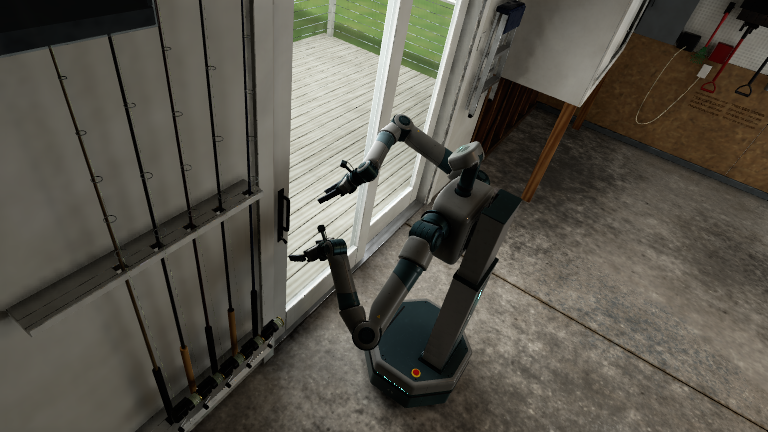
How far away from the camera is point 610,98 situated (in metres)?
5.151

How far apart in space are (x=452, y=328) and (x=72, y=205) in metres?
1.561

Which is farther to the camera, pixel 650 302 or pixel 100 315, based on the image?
pixel 650 302

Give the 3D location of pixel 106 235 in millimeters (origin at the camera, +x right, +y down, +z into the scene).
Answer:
(-749, 53, 1179)

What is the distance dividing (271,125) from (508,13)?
6.789 feet

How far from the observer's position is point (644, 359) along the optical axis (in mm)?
2874

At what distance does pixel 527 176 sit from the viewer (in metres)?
4.346

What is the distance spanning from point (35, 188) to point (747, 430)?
3618mm

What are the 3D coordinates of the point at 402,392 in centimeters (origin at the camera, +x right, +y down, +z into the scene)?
(9.6, 91.2, 225.7)

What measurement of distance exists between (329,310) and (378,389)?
0.589 meters

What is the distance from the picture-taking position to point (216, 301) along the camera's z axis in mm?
1770

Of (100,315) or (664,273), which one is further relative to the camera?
(664,273)

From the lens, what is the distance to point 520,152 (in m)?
4.688

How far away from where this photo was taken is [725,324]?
324.0 cm

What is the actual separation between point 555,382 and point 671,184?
3211mm

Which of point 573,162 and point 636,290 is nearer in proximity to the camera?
point 636,290

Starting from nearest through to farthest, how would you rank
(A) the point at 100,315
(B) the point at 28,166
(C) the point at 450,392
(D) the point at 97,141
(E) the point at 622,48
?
(B) the point at 28,166 < (D) the point at 97,141 < (A) the point at 100,315 < (C) the point at 450,392 < (E) the point at 622,48

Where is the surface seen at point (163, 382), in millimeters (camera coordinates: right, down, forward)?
(-792, 598, 1569)

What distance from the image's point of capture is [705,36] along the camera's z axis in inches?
173.57

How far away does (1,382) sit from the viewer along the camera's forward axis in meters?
1.121

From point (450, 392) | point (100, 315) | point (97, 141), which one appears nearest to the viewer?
point (97, 141)

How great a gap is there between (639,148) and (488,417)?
4216 mm

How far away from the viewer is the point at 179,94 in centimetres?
116.3
